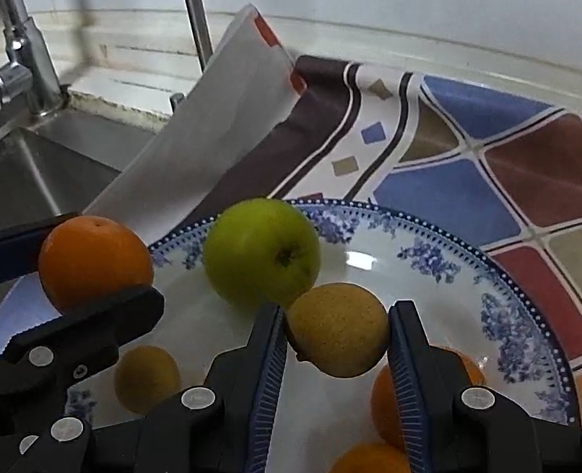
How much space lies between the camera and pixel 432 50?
257mm

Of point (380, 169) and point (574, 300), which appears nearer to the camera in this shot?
point (574, 300)

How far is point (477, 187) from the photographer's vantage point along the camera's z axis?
24.1 cm

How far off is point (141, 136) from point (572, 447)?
1.181ft

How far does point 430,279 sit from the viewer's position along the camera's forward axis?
0.634 ft

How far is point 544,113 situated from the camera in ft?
0.705

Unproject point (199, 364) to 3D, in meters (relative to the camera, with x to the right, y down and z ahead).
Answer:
(-0.040, 0.055, 0.184)

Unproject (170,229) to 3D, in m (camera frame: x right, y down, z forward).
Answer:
(-0.069, -0.003, 0.248)

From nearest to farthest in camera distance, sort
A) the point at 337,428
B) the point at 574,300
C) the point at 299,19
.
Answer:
the point at 337,428
the point at 574,300
the point at 299,19

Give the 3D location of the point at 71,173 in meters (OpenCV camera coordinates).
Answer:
(-0.187, -0.049, 0.341)

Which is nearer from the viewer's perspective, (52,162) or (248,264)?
(248,264)

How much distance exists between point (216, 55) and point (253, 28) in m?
0.033

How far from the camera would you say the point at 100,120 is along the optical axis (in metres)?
0.385

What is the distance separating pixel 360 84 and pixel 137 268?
0.191m

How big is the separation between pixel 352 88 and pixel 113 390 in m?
0.228

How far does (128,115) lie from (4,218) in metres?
0.145

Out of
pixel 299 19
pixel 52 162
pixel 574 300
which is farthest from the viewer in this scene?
pixel 52 162

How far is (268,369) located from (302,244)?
89 millimetres

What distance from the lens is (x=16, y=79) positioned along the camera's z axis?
1.203ft

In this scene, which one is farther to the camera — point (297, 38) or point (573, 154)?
point (297, 38)

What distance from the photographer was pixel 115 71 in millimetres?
427

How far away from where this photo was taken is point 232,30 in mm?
244

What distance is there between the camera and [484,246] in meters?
0.211
